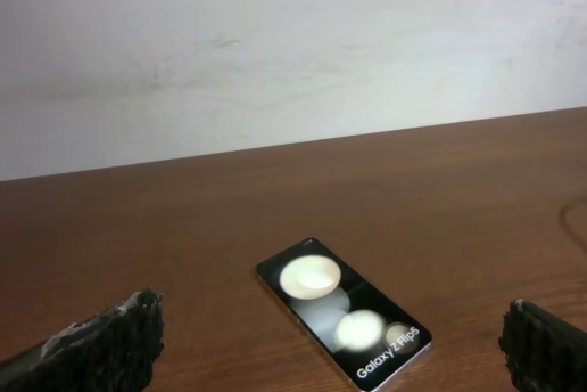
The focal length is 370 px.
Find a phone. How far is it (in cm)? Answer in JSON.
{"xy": [373, 339], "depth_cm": 28.4}
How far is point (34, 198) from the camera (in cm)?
52.8
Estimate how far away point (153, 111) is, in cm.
56.7
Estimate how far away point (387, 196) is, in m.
0.467
